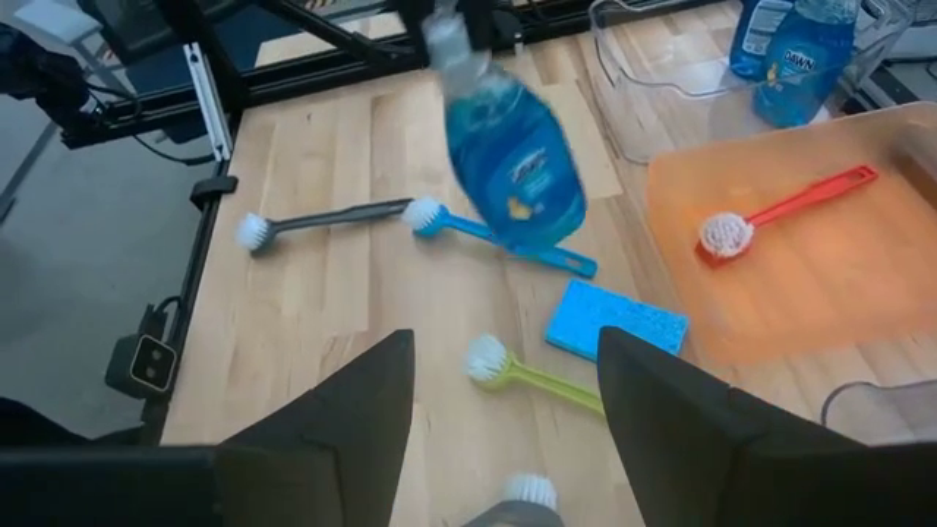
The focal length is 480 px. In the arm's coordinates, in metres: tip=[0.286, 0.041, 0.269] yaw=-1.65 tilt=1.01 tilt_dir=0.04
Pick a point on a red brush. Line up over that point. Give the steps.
Red brush: pixel (792, 205)
Spot straight below the gripper: below the picture
Error right in the picture ≈ 0.243 m
Error up in the picture ≈ 0.252 m
Picture right, in the arm's axes = (cos(yaw), sin(yaw)) = (cos(-1.65), sin(-1.65)) = (-0.079, -0.997)
Picture up, in the arm's axes = (-sin(yaw), cos(yaw)) = (0.997, -0.079)
Move = error right * picture right + error up * picture up = 0.243 * (-0.079, -0.997) + 0.252 * (0.997, -0.079) = (0.232, -0.262) m
Target = tip + move = (0.286, 0.041) + (0.232, -0.262) = (0.518, -0.221) m
Length of the move = sqrt(0.232^2 + (-0.262)^2) = 0.350 m
Lined up to begin with (within 0.02 m)? 0.350 >= 0.02, so no
